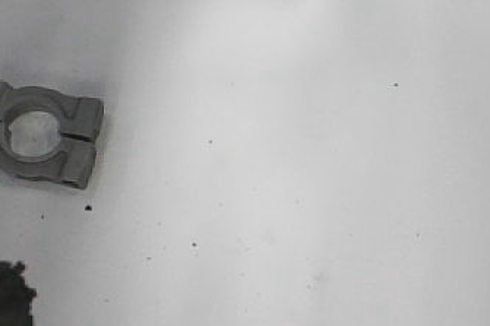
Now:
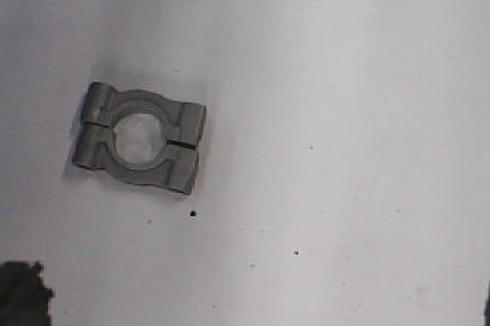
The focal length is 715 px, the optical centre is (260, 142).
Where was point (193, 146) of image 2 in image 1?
[88, 139]
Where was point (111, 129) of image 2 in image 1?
[5, 124]
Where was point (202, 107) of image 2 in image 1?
[98, 101]
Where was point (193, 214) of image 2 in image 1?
[88, 208]
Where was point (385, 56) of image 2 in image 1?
[283, 55]
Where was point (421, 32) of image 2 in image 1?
[319, 33]
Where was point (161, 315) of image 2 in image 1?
[51, 310]
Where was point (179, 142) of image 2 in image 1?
[73, 134]
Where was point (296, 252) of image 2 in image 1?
[194, 244]
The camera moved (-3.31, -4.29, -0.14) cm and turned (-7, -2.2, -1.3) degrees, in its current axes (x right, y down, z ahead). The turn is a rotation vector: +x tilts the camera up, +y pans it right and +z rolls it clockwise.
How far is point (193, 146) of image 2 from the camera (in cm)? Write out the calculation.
Match in image 1: (88, 139)
Lens distortion: small
Without the rotation = (88, 139) rotated by (7, 2.2, 1.3) degrees = (117, 48)
Disparity in y = 48 - 146 = -98 px
Pixels from centre = 48 - 142 = -94 px
Depth = (focal length * move down - pixels from centre * move ahead) / disparity = (715 * (-4.29) - (-94) * (-0.14)) / (-98) = (-3067.35 - 13.16) / (-98) = -3080.51 / (-98) = 31.4 cm
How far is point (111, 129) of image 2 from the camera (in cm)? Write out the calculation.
Match in image 1: (5, 124)
Lens distortion: small
Without the rotation = (5, 124) rotated by (7, 2.2, 1.3) degrees = (34, 31)
Disparity in y = 31 - 129 = -98 px
Pixels from centre = 31 - 142 = -111 px
Depth = (focal length * move down - pixels from centre * move ahead) / disparity = (715 * (-4.29) - (-111) * (-0.14)) / (-98) = (-3067.35 - 15.54) / (-98) = -3082.89 / (-98) = 31.5 cm
